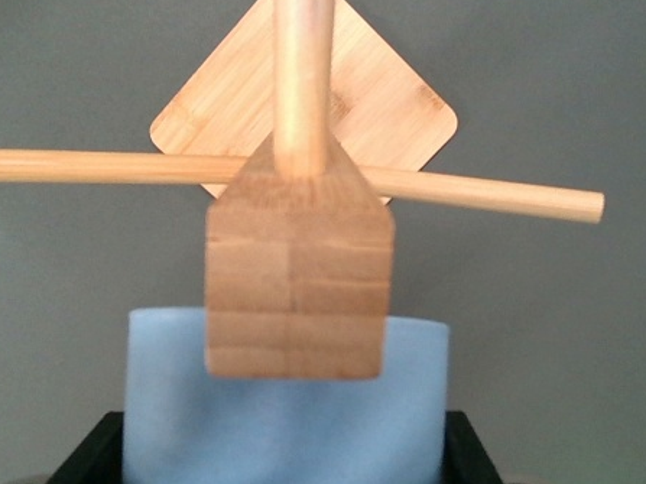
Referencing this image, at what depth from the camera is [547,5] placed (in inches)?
15.41

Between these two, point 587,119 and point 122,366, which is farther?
point 122,366

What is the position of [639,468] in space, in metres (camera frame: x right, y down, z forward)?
(0.275, 0.197, 0.489)

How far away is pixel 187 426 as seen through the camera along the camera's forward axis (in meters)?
0.11

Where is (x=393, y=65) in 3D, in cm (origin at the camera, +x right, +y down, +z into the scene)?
(4.9, -12.3, 38.9)

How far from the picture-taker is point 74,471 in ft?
0.40

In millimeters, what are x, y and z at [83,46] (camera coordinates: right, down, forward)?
(-168, -137, 386)

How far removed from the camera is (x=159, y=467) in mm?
114

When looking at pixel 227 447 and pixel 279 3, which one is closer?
pixel 279 3

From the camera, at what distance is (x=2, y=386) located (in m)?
0.45

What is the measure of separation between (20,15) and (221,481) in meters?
0.39

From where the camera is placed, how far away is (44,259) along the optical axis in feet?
1.38

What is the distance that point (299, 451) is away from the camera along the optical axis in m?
0.11

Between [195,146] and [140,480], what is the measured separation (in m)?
0.31

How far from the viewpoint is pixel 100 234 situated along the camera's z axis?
0.42 m

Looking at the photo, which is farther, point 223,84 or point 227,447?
point 223,84

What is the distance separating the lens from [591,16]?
1.295 ft

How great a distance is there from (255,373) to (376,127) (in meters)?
0.34

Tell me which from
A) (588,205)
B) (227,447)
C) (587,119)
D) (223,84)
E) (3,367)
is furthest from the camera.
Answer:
(3,367)

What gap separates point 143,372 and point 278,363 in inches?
2.04

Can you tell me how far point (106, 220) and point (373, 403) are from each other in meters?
0.35

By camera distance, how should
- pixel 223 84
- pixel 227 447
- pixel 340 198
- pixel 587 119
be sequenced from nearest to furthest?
pixel 340 198 → pixel 227 447 → pixel 223 84 → pixel 587 119

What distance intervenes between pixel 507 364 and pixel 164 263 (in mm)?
287
